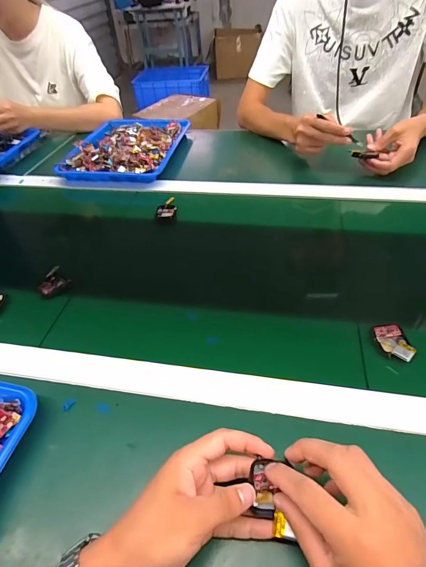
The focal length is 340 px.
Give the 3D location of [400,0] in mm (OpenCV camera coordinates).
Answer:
(391, -591, 711)

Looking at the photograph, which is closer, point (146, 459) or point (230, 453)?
point (230, 453)

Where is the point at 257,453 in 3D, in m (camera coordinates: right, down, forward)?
(0.037, 0.142, 0.283)

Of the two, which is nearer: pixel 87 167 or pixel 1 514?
pixel 1 514

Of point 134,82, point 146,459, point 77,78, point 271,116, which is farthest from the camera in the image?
point 134,82

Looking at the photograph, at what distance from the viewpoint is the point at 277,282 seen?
41.05 inches

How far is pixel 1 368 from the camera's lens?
0.427 metres

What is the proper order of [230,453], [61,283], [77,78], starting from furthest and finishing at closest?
1. [77,78]
2. [61,283]
3. [230,453]

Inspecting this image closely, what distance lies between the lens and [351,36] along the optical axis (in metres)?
0.758

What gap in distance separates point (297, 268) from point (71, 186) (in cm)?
67.3

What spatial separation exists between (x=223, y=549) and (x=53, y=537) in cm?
15.2

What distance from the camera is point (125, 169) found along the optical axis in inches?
28.28

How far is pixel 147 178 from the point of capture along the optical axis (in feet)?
2.301

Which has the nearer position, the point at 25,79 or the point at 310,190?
the point at 310,190

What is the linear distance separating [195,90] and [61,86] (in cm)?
163.4

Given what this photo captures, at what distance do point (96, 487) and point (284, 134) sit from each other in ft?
2.462

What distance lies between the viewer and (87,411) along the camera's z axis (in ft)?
1.232

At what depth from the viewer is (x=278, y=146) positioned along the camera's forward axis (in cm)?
83.7

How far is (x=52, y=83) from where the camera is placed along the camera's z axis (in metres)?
0.961

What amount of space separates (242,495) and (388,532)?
0.345 feet

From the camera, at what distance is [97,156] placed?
2.450ft

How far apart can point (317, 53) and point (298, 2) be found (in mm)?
112

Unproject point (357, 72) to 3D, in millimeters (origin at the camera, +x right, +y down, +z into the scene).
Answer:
(343, -502, 809)
